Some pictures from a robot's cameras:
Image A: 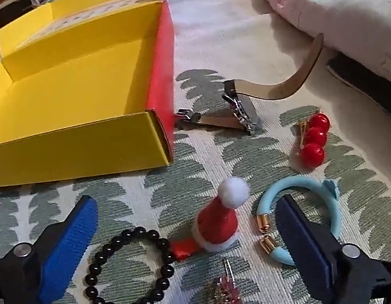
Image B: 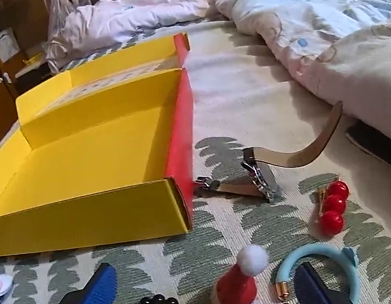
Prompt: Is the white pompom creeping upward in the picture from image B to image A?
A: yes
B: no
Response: A

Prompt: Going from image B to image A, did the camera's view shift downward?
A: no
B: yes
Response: B

